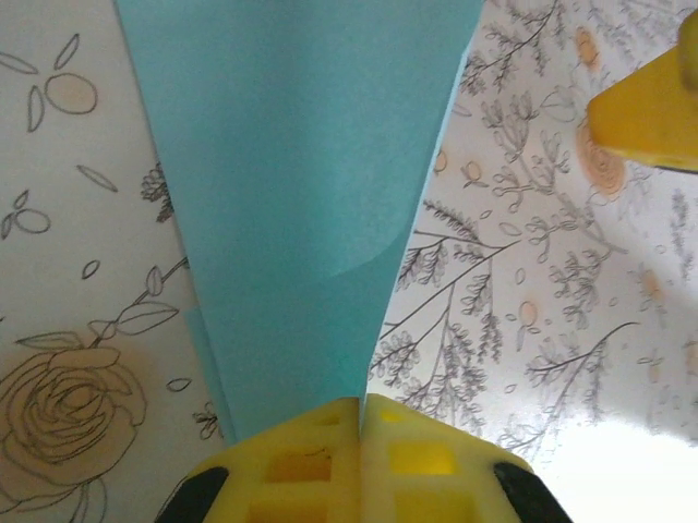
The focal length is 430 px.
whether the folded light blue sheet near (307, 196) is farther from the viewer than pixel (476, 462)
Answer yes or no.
yes
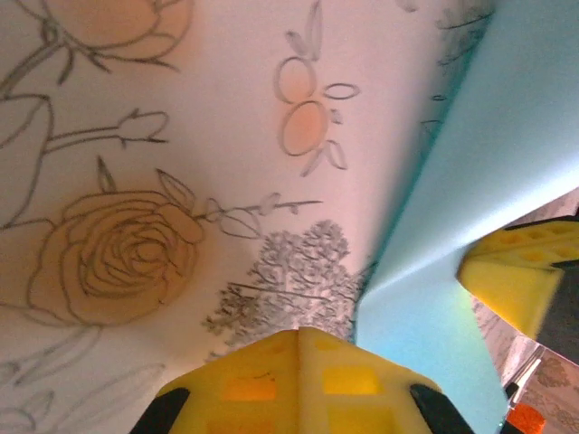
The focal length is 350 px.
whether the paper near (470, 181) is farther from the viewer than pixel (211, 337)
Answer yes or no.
yes
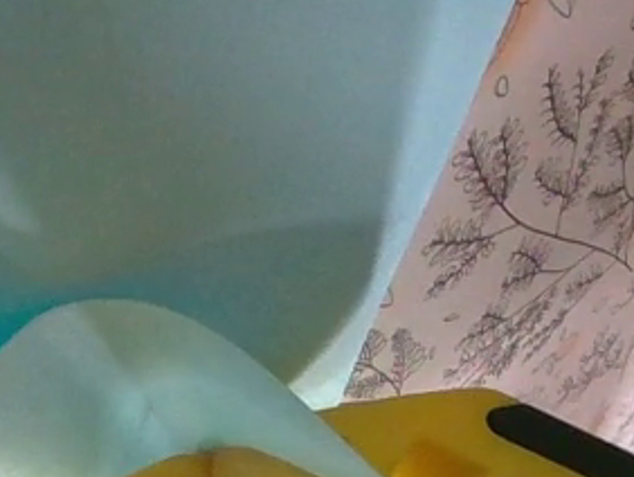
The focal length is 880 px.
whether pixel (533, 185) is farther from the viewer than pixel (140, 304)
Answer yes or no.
yes
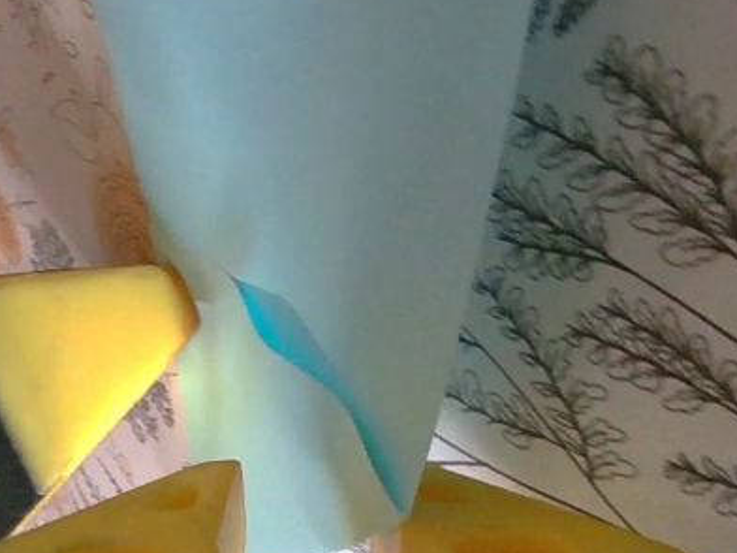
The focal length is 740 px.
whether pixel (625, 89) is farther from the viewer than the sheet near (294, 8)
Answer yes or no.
no
